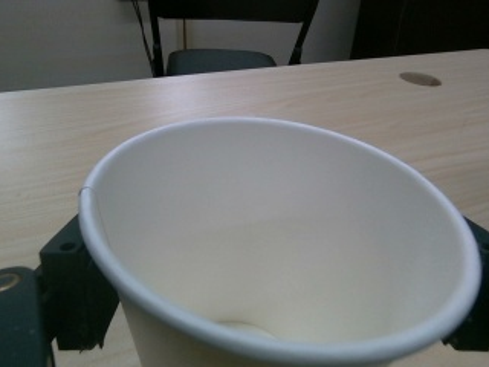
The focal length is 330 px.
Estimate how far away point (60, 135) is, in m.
0.264
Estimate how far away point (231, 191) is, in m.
0.099
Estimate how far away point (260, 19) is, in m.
0.896
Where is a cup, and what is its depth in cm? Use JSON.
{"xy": [281, 248], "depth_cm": 10.4}
